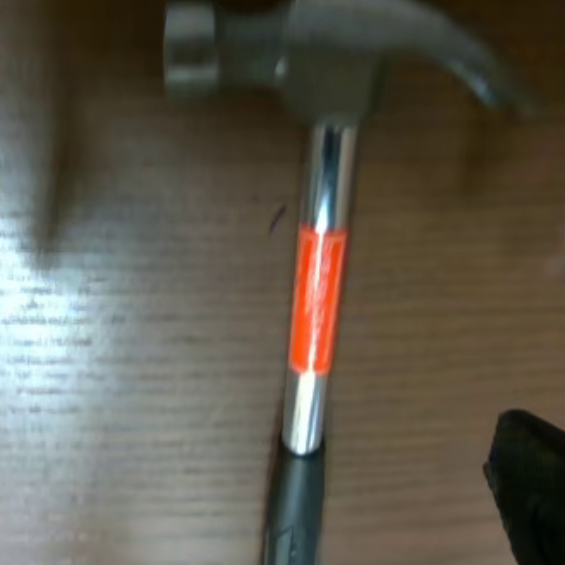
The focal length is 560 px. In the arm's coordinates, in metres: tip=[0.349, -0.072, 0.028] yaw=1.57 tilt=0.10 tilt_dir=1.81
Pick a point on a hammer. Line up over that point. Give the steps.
Hammer: at (309, 48)
Spot straight below the gripper: (201, 334)
Gap right in the image ≈ 0.017 m
Gap up in the image ≈ 0.064 m
Image right, in the arm's axes = (cos(yaw), sin(yaw)) = (cos(1.57), sin(1.57)) = (0.001, 1.000)
Image up, in the arm's axes = (-sin(yaw), cos(yaw)) = (-1.000, 0.001)
Move = gap right × image right + gap up × image up = 0.017 × (0.001, 1.000) + 0.064 × (-1.000, 0.001) = (-0.064, 0.017) m
Goal = tip + move = (0.349, -0.072) + (-0.064, 0.017) = (0.285, -0.055) m
Length of the move = √((-0.064)² + 0.017²) = 0.066 m
Lined up before moving (within 0.02 m)? 0.066 ≥ 0.02, so no
